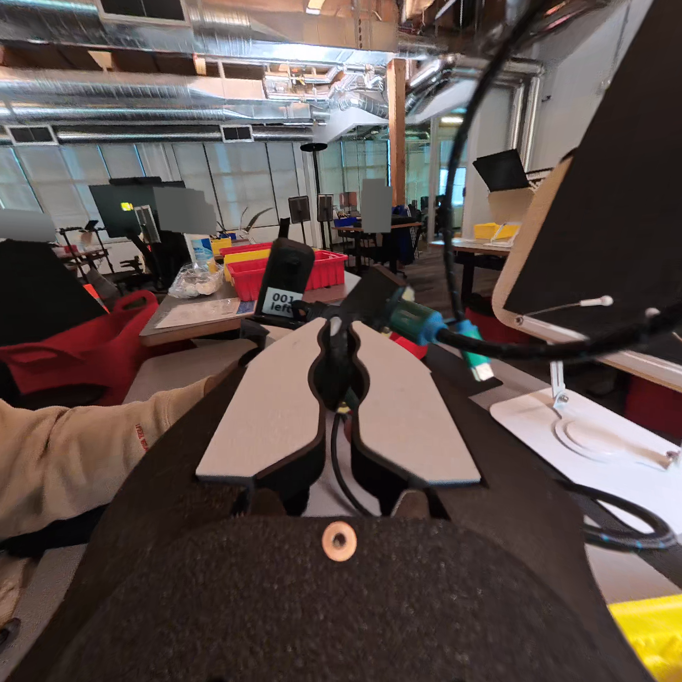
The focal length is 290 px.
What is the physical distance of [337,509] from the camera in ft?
1.11

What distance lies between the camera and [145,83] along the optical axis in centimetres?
417.8

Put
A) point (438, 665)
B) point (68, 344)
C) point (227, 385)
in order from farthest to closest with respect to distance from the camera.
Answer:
point (68, 344)
point (227, 385)
point (438, 665)

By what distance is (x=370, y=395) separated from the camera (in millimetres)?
86

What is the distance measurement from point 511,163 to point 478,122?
146.13 inches

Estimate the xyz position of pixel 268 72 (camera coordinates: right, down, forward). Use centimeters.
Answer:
(-115.6, -427.5, 455.2)

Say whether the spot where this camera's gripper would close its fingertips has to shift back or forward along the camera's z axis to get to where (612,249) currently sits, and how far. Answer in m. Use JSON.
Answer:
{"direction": "forward", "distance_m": 0.180}

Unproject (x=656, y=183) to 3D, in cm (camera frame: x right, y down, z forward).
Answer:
(33.0, -16.5, 29.9)

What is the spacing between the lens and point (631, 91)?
33.1cm

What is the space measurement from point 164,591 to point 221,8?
4.20 metres

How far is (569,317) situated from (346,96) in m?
6.07

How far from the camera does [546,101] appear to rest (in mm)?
3983

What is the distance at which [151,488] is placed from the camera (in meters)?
0.06

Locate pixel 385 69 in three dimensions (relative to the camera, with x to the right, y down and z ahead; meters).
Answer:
(0.593, -3.587, 3.779)

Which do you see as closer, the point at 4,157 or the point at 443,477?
the point at 443,477

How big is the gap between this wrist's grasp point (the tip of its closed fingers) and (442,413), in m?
0.08

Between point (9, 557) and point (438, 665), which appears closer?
point (438, 665)

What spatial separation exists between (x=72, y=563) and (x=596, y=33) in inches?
234.11

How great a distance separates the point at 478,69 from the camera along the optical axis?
3.62 m

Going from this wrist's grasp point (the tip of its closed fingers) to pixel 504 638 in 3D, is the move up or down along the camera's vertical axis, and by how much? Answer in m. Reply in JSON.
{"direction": "down", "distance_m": 0.050}

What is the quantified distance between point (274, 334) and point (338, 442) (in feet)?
0.90

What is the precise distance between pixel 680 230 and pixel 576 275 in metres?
0.09

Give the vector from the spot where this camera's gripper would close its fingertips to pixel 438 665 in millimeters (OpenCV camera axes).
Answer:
(14, 51, -107)

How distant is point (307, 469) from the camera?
71mm

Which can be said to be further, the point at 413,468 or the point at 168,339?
the point at 168,339

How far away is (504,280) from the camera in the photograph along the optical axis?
43.9 cm

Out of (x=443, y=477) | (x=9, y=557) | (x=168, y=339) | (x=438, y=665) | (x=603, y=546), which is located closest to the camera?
(x=438, y=665)
